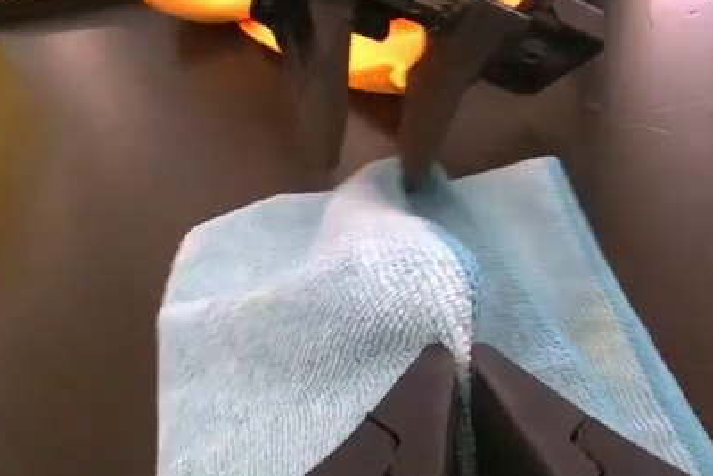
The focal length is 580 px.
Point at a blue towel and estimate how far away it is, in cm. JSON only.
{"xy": [394, 261], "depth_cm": 14.4}
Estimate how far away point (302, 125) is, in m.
0.21
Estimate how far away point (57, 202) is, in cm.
30.3
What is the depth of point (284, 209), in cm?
24.9
